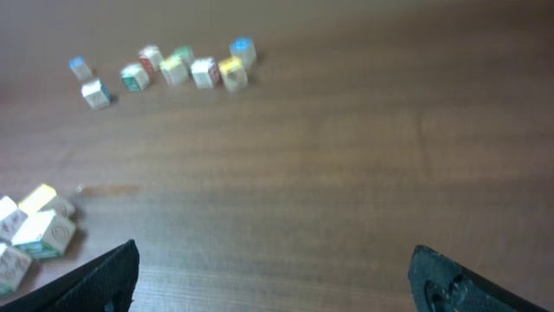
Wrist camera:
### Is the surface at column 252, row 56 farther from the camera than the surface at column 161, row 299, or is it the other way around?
The surface at column 252, row 56.

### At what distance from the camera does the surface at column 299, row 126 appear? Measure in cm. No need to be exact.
32 centimeters.

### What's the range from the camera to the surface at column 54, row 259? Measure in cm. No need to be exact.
26 centimeters.

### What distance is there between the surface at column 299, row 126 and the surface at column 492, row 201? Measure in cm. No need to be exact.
19 centimeters.

